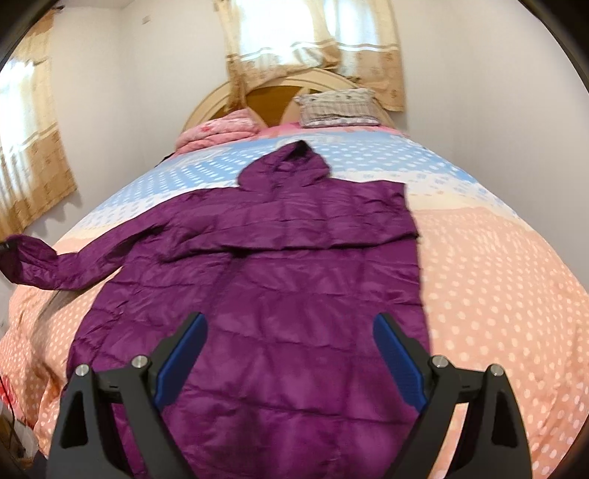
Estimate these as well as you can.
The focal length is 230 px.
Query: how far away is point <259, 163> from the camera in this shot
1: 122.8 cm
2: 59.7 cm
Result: 2
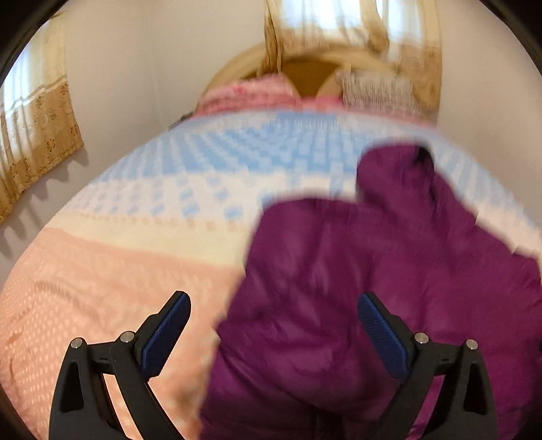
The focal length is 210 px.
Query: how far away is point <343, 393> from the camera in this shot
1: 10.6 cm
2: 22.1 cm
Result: 1
